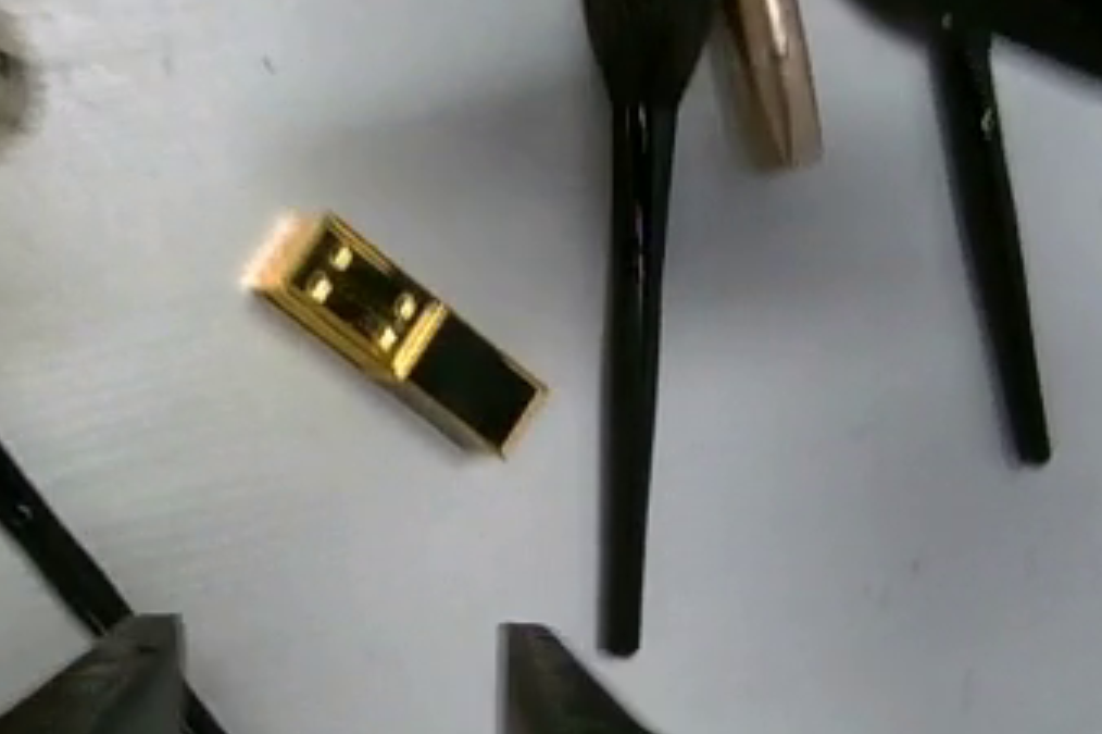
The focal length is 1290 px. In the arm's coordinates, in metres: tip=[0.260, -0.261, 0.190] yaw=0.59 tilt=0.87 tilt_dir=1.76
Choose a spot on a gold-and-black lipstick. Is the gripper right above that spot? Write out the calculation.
Gold-and-black lipstick: at (399, 331)
Spot straight below the gripper: (59, 505)
Gap right in the picture ≈ 0.078 m
Gap up in the picture ≈ 0.041 m
Picture right, in the arm's axes = (cos(yaw), sin(yaw)) = (cos(0.59), sin(0.59)) = (0.831, 0.556)
Picture up, in the arm's axes = (-sin(yaw), cos(yaw)) = (-0.556, 0.831)
Move = gap right × picture right + gap up × picture up = 0.078 × (0.831, 0.556) + 0.041 × (-0.556, 0.831) = (0.042, 0.077) m
Goal = tip + move = (0.260, -0.261) + (0.042, 0.077) = (0.302, -0.184) m
Distance to move = √(0.042² + 0.077²) = 0.088 m
Lined up (within 0.02 m)? 0.088 ≥ 0.02, so no
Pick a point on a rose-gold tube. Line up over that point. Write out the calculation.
Rose-gold tube: at (767, 53)
Spot straight below the gripper: (59, 505)
Gap right in the picture ≈ 0.189 m
Gap up in the picture ≈ 0.118 m
Picture right, in the arm's axes = (cos(yaw), sin(yaw)) = (cos(0.59), sin(0.59)) = (0.831, 0.556)
Picture up, in the arm's axes = (-sin(yaw), cos(yaw)) = (-0.556, 0.831)
Move = gap right × picture right + gap up × picture up = 0.189 × (0.831, 0.556) + 0.118 × (-0.556, 0.831) = (0.091, 0.203) m
Goal = tip + move = (0.260, -0.261) + (0.091, 0.203) = (0.351, -0.058) m
Distance to move = √(0.091² + 0.203²) = 0.222 m
Lined up to begin with (within 0.02 m)? 0.222 ≥ 0.02, so no
